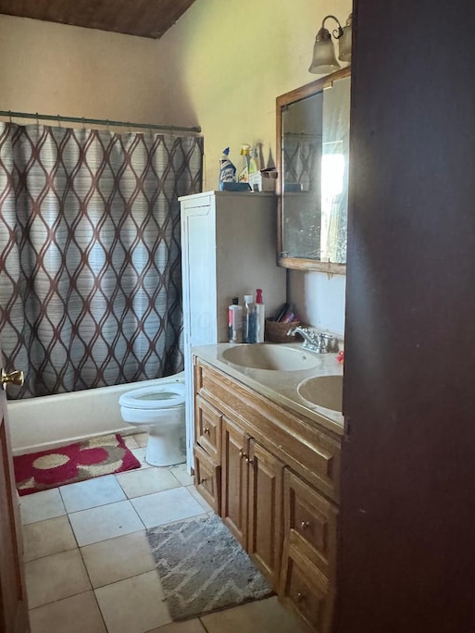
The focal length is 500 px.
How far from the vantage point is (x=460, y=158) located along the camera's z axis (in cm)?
51

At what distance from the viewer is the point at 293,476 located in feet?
5.26

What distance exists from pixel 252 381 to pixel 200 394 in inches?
22.1

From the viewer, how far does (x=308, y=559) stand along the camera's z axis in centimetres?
156

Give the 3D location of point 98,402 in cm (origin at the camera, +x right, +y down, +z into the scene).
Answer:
(-89, 55, 320)

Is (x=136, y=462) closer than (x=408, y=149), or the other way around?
(x=408, y=149)

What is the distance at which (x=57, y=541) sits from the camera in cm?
219

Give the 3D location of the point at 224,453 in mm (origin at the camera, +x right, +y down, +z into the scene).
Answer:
(-55, 575, 2108)

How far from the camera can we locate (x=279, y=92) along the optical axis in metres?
2.37

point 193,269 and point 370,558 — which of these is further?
point 193,269

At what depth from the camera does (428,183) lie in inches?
21.5

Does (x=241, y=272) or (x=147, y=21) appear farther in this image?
(x=147, y=21)

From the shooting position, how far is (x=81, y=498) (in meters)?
2.54

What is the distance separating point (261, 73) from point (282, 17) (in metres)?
0.27

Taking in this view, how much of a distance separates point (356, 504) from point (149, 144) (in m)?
2.92

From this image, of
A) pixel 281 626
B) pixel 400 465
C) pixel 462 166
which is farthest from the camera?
pixel 281 626

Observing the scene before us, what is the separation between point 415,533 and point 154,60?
3.75 metres

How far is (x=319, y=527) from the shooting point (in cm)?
149

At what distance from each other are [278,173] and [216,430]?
122 centimetres

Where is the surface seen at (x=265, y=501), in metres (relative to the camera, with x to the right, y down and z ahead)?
(0.10, 0.66, 1.80)

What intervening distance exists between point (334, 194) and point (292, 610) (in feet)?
5.11

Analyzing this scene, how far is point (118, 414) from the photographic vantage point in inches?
129

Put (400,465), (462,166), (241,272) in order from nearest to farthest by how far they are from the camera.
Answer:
(462,166), (400,465), (241,272)
